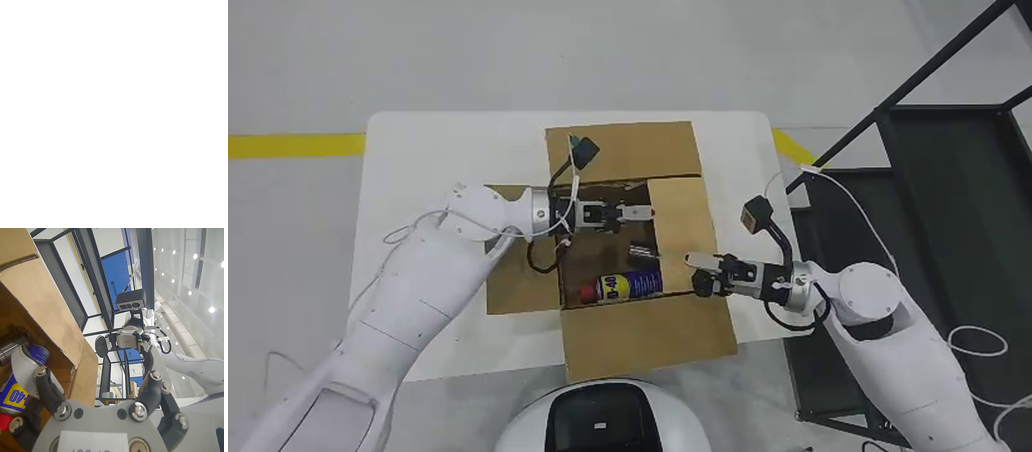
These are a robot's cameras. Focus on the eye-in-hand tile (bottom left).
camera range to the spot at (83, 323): 115 cm
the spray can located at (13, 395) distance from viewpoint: 17 cm
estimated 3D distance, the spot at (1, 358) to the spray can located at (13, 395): 8 cm
